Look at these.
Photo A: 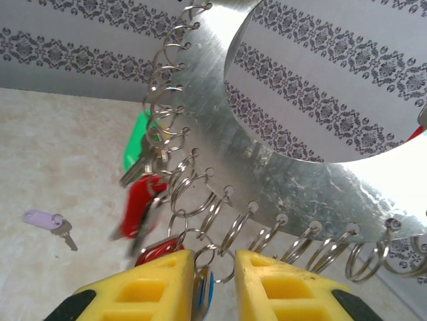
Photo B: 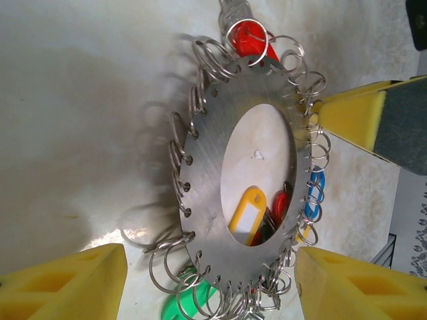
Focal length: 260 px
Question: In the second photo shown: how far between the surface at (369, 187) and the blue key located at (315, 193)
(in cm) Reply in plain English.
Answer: The surface at (369, 187) and the blue key located at (315, 193) sit about 19.5 cm from each other.

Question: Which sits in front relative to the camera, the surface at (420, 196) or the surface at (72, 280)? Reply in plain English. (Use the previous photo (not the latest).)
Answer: Comparing the surface at (420, 196) and the surface at (72, 280), the smaller distance from the camera belongs to the surface at (420, 196).

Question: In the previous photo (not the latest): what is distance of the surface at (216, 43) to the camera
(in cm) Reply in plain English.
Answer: From where the picture was taken, the surface at (216, 43) is about 12.0 cm away.

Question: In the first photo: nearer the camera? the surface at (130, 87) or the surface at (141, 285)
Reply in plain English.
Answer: In the comparison between the surface at (130, 87) and the surface at (141, 285), the closer to the camera is the surface at (141, 285).

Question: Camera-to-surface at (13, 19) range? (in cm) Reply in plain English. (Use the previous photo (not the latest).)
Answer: The distance between the camera and the surface at (13, 19) comes out to 53.8 cm.

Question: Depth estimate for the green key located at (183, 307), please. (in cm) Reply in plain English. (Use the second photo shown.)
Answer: The camera is separated from the green key located at (183, 307) by 13.9 cm.

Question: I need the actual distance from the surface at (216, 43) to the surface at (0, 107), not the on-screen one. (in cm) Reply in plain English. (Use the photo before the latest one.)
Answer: A straight line from the surface at (216, 43) to the surface at (0, 107) would be 55.7 cm long.

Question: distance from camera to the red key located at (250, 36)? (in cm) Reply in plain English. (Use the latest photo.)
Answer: Measured from the camera, the red key located at (250, 36) is 14.1 cm away.

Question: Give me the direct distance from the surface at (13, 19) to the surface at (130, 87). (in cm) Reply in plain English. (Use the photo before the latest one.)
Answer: The 3D distance between the surface at (13, 19) and the surface at (130, 87) comes to 29.4 cm.

